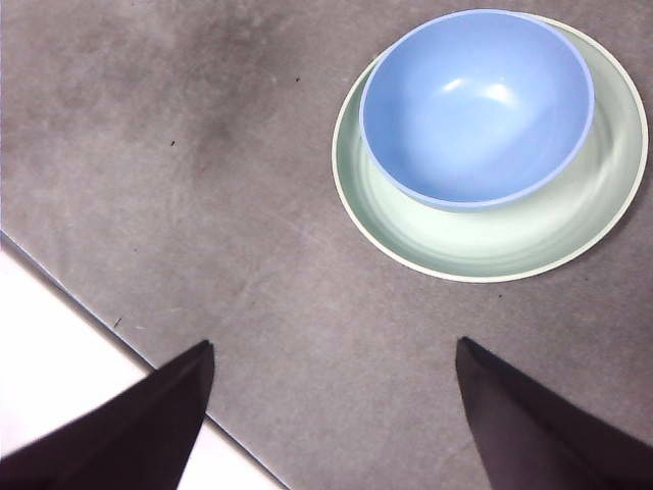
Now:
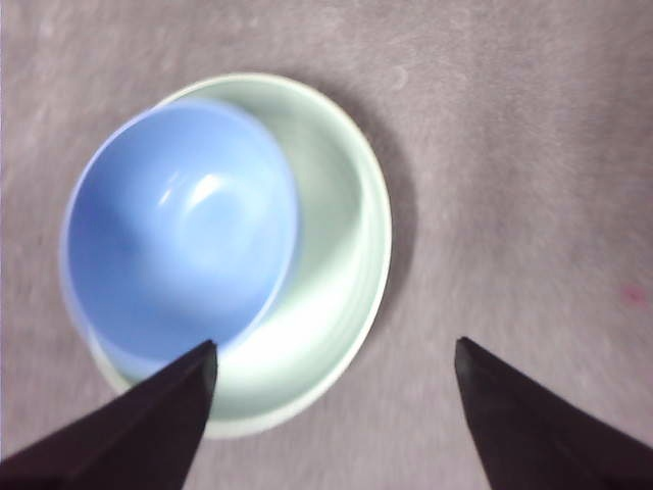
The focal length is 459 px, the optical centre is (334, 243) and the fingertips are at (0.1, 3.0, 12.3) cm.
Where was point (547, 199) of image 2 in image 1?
out of view
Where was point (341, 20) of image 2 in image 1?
[641, 17]
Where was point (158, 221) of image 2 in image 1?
[427, 102]
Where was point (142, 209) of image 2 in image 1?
[421, 88]
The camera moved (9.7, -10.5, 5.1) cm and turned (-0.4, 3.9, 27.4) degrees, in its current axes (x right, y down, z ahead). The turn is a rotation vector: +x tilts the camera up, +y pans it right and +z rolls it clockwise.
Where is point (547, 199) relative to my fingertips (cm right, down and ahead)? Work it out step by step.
Same point in image 1: out of view, so can't triangulate
Estimated depth ≈ 24.1 cm
Right of the camera = (x - centre x) × depth / focal length = (547 - 334) × 24.1 / 459 = 11.2 cm
Down from the camera = (y - centre y) × depth / focal length = (199 - 243) × 24.1 / 459 = -2.3 cm
Offset = (right, down, depth) - fingertips = (11.2, -2.3, 24.1) - (0.1, 3.0, 12.3) = (11.1, -5.3, 11.8) cm
Between the fingers? no
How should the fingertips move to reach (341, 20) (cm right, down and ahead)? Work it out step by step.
Same point in image 1: (641, 17)
Lens distortion: small
Without the rotation = (641, 17) rotated by (0.4, -3.9, -27.4) degrees = (467, -85)
Disparity in x = 467 - 341 = 126 px
Pixels from centre = 467 - 334 = 133 px
Depth = (focal length × move right - pixels from centre × move ahead) / disparity = (459 × 9.7 - 133 × 5.1) / 126 = (4452.3 - 678.3) / 126 = 3774 / 126 = 30.0 cm
Right of the camera = (x - centre x) × depth / focal length = (341 - 334) × 30.0 / 459 = 0.5 cm
Down from the camera = (y - centre y) × depth / focal length = (20 - 243) × 30.0 / 459 = -14.6 cm
Offset = (right, down, depth) - fingertips = (0.5, -14.6, 30.0) - (0.1, 3.0, 12.3) = (0.4, -17.6, 17.7) cm
Between the fingers? no
